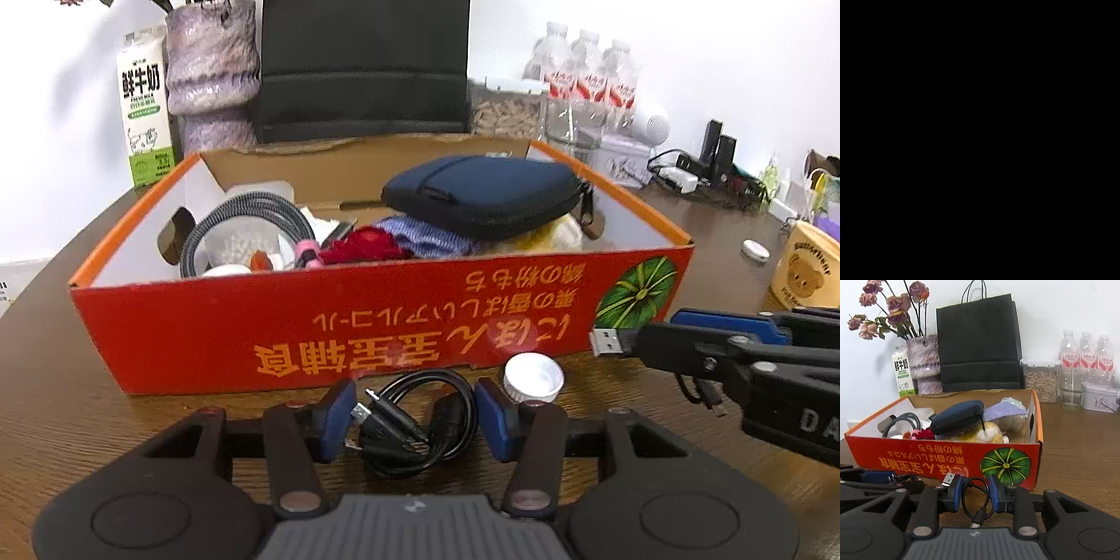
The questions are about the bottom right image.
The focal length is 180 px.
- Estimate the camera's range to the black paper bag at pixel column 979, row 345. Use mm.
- 501 mm
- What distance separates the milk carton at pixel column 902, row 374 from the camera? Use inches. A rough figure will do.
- 25 in
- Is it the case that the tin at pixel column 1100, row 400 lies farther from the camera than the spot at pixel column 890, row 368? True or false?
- False
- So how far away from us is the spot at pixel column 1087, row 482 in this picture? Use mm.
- 205 mm
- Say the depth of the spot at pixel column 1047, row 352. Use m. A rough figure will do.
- 0.54 m
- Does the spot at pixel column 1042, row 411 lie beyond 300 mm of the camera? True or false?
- True
